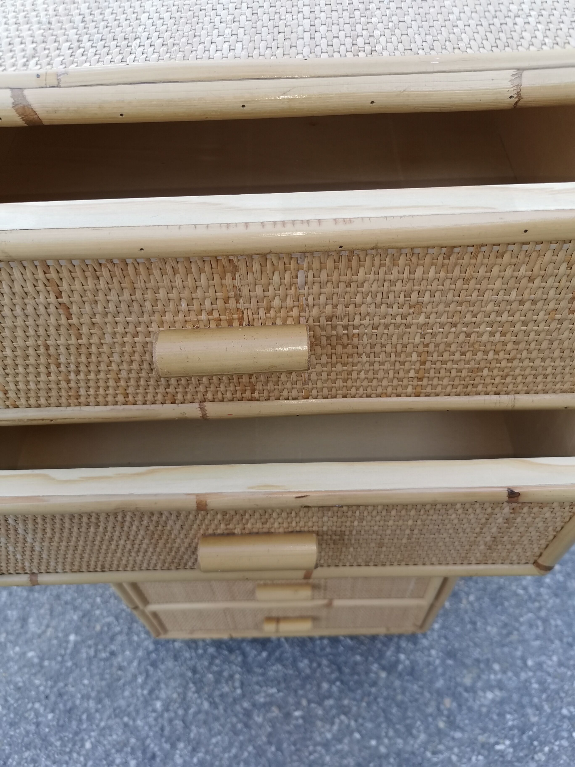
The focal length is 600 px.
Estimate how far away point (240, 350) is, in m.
0.336
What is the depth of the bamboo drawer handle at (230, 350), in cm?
35.0
